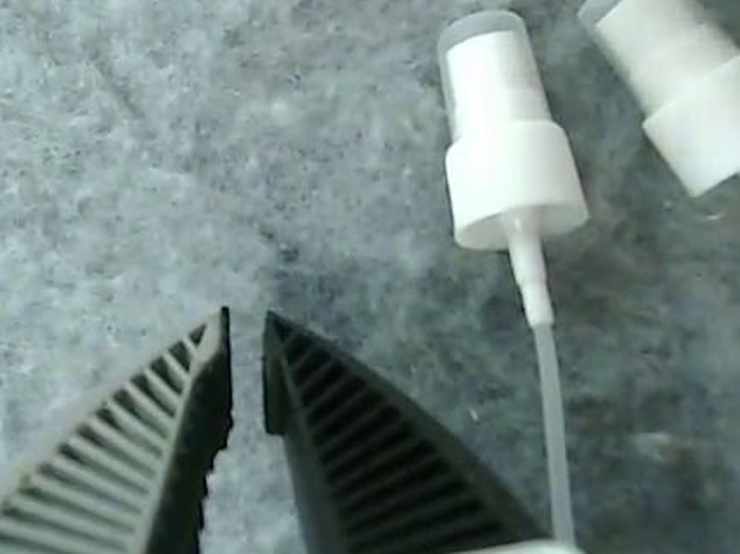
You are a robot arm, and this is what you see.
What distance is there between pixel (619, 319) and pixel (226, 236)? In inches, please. 2.8
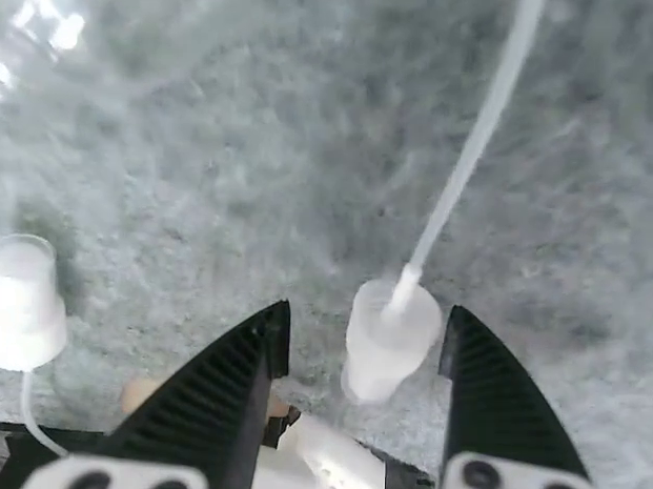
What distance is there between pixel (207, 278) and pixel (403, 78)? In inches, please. 3.2
